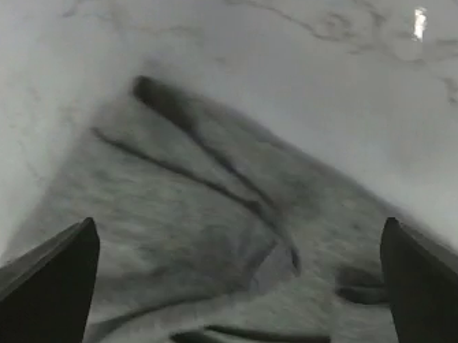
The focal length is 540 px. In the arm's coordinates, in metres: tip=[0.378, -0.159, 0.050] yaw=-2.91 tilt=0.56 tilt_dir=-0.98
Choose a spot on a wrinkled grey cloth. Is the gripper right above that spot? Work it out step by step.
Wrinkled grey cloth: at (222, 301)
Where the gripper would land: (259, 194)
Gap right in the picture ≈ -0.012 m
Gap up in the picture ≈ -0.039 m
Picture right, in the arm's axes = (cos(yaw), sin(yaw)) = (cos(-2.91), sin(-2.91)) = (-0.973, -0.230)
Picture up, in the arm's axes = (-sin(yaw), cos(yaw)) = (0.230, -0.973)
Move = gap right * picture right + gap up * picture up = -0.012 * (-0.973, -0.230) + (-0.039) * (0.230, -0.973) = (0.003, 0.041) m
Goal = tip + move = (0.378, -0.159) + (0.003, 0.041) = (0.381, -0.118) m
Length of the move = sqrt(0.003^2 + 0.041^2) = 0.041 m
Lined up (within 0.02 m)? 0.041 >= 0.02, so no
